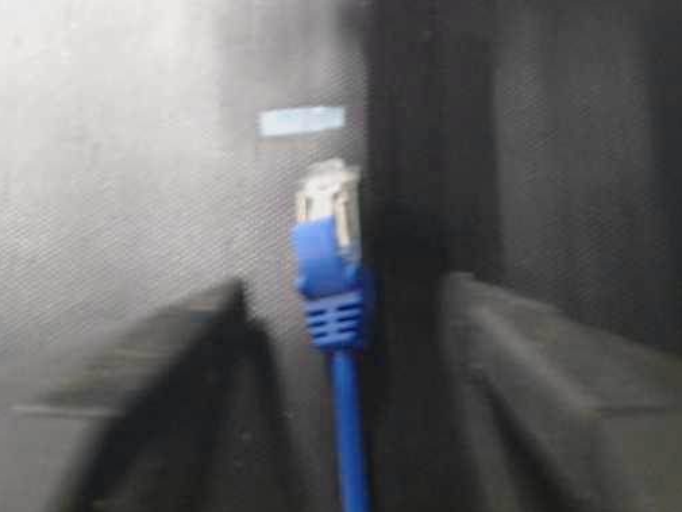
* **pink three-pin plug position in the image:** no pink three-pin plug visible
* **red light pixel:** no red light in view
